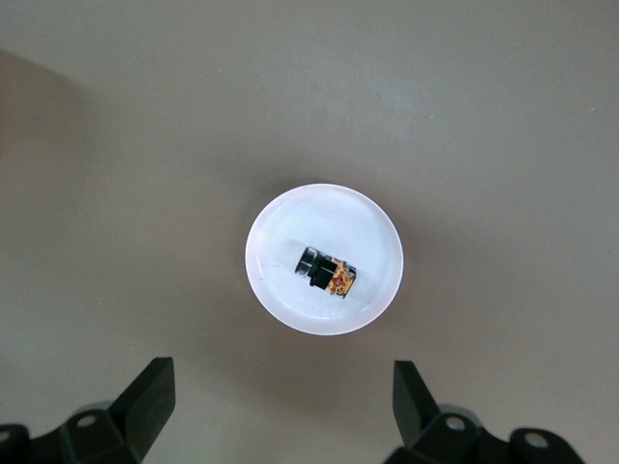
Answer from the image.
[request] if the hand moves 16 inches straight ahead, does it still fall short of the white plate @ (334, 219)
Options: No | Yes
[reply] No
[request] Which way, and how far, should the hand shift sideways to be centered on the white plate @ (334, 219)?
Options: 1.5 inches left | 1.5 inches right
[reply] 1.5 inches right
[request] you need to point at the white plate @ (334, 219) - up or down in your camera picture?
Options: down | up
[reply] up
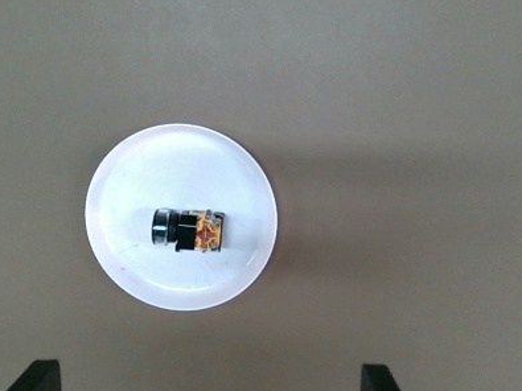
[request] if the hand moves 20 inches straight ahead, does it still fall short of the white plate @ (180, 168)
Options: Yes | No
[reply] No
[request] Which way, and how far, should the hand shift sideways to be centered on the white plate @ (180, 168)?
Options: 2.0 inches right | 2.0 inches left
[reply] 2.0 inches left
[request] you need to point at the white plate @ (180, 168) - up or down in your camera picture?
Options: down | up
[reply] up
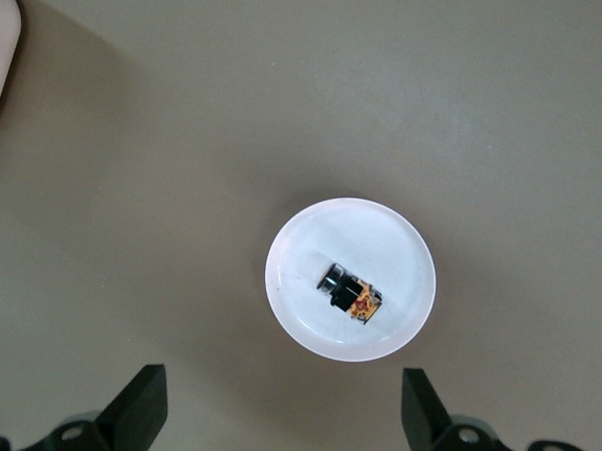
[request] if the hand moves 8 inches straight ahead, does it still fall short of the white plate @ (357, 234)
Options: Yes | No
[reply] Yes
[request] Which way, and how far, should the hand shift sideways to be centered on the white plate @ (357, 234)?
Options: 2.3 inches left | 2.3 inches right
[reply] 2.3 inches right
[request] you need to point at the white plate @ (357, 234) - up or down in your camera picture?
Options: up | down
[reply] up
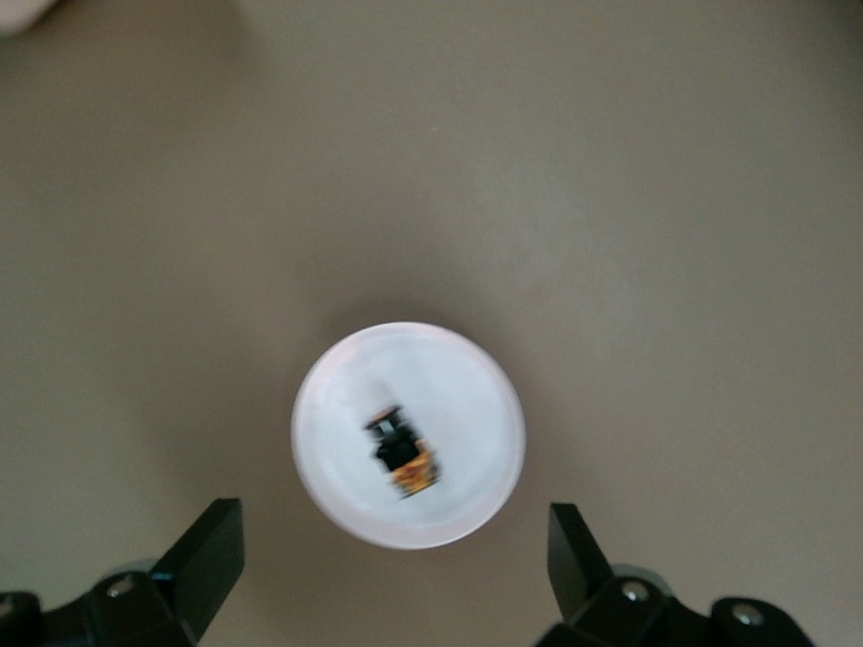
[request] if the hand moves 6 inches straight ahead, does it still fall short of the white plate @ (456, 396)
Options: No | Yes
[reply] Yes
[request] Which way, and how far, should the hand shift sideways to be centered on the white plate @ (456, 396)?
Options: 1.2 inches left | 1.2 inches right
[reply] 1.2 inches right
